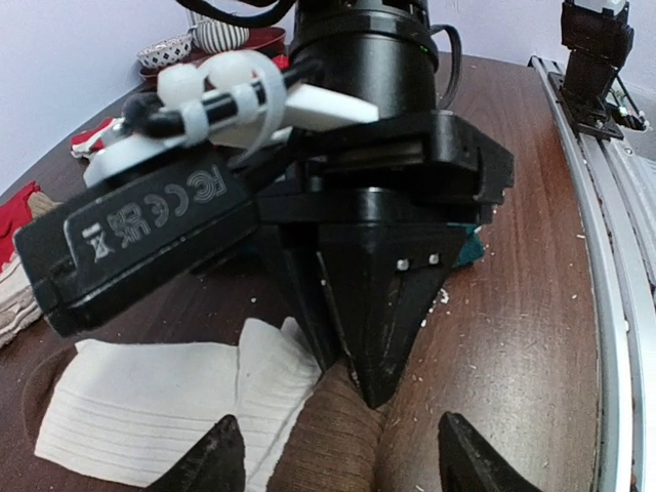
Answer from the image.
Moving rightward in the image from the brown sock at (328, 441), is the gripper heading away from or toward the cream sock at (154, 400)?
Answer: Away from.
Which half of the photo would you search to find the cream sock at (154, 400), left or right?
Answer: Left.
